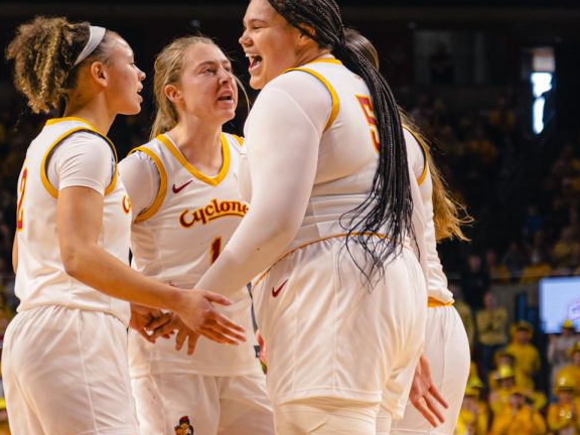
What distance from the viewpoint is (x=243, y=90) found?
18.3 feet

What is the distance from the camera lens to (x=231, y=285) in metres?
4.22

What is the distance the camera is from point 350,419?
13.7 ft

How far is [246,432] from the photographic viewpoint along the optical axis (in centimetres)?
511

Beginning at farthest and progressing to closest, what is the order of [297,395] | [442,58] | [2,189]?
[442,58]
[2,189]
[297,395]

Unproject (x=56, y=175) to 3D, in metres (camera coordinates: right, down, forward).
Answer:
(-0.74, -0.13, 4.63)

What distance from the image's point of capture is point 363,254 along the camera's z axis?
4279 millimetres

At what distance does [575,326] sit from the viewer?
19017 mm

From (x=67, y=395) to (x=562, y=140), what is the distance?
21847 millimetres

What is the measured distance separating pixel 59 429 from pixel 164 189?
119 cm

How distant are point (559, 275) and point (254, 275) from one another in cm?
1568

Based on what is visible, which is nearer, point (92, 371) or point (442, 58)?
point (92, 371)

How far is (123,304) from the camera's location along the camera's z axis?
4.70 metres

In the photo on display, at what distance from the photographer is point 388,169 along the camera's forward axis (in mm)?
4430

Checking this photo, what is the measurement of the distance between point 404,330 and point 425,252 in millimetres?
426

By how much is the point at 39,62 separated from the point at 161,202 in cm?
73

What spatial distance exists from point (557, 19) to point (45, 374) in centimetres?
2240

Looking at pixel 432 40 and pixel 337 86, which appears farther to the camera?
pixel 432 40

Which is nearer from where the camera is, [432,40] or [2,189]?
[2,189]

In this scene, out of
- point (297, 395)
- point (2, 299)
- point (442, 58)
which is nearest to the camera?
point (297, 395)

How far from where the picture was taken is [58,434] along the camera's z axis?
4.42 m

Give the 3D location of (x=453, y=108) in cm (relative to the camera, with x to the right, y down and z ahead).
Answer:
(299, -200, 2692)

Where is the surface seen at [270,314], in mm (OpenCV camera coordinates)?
(-59, 290, 4360)
